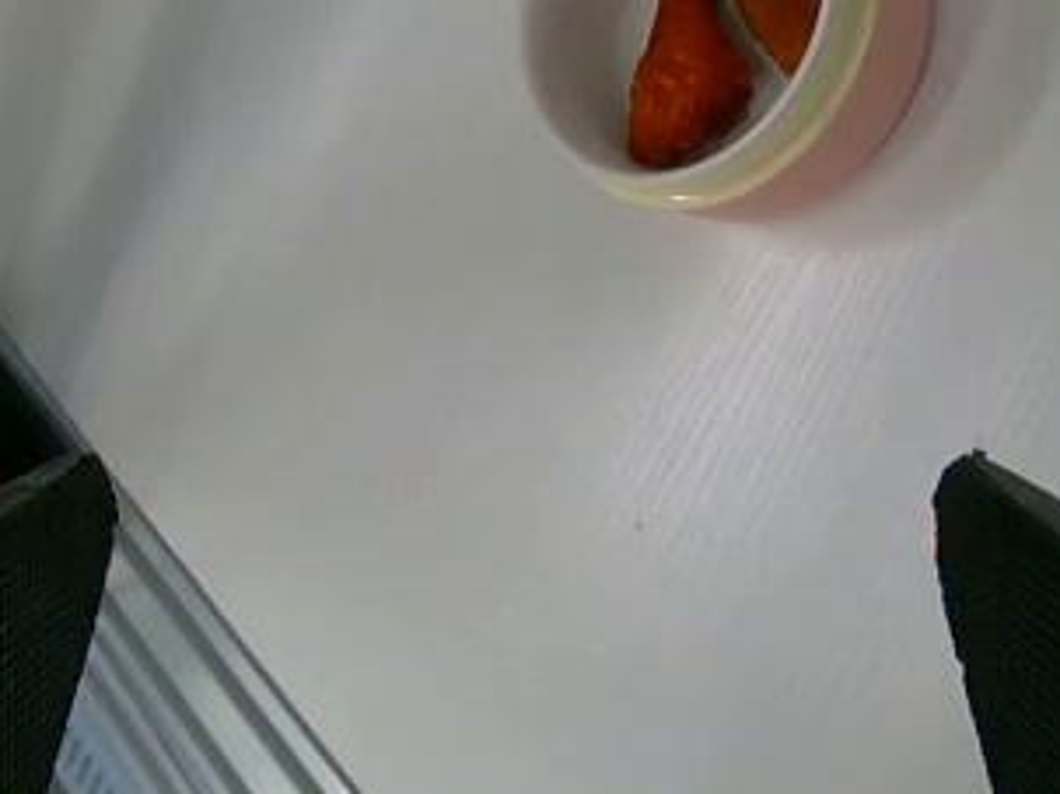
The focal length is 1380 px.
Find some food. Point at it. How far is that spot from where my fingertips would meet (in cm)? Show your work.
Where the fingertips would meet: pixel (514, 478), depth ~ 14.9 cm
Food: pixel (694, 78), depth ~ 39.2 cm
Ahead = object depth - fingertip depth = 39.2 - 14.9 = 24.3 cm
Right of the fingertips ~ 4.5 cm
Down from the fingertips ~ -8.1 cm
Total distance = sqrt(ahead**2 + right**2 + down**2) = sqrt(24.3**2 + 4.5**2 + (-8.1)**2) = 26.0 cm
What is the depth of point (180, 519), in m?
0.598
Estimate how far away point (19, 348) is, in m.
0.703
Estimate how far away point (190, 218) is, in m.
0.615
